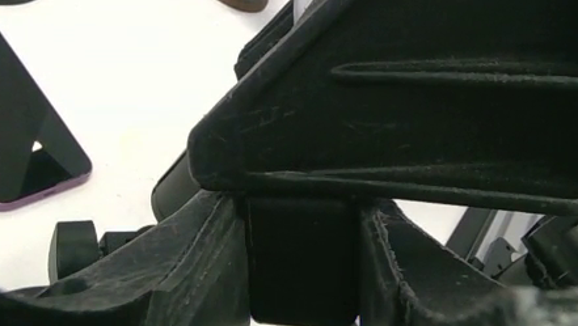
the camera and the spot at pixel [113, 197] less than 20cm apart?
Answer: no
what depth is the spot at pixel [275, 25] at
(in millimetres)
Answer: around 182mm
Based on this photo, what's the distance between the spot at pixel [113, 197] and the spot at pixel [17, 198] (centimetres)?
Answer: around 6.1cm
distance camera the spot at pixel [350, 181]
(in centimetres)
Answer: around 10.9cm
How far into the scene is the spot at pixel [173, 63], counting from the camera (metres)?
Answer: around 0.512m
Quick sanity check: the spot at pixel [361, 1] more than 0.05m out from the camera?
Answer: yes
